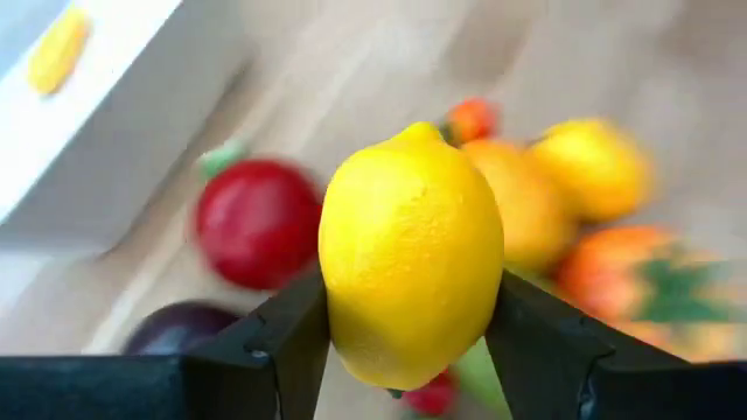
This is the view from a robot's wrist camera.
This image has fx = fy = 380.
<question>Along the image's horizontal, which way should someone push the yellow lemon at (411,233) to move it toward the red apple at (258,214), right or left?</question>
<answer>Left</answer>
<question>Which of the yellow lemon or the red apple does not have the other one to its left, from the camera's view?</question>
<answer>The red apple</answer>
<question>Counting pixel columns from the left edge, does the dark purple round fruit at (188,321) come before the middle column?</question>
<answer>Yes</answer>
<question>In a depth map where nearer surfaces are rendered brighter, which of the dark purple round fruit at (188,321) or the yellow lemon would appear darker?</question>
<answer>The dark purple round fruit</answer>
